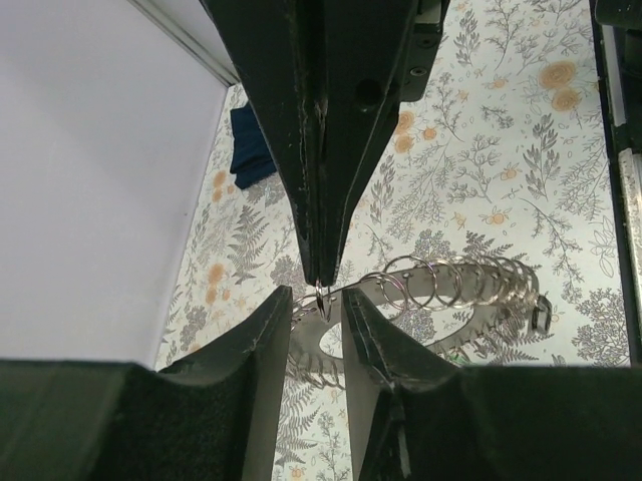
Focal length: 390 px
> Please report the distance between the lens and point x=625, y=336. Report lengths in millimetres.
around 345 millimetres
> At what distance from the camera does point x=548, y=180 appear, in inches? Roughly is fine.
around 17 inches
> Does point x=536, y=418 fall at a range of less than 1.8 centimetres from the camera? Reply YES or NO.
NO
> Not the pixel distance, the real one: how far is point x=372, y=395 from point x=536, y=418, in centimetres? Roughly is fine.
around 4 centimetres
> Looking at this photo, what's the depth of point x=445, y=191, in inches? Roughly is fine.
around 20 inches
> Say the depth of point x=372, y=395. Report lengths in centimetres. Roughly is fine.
around 7 centimetres
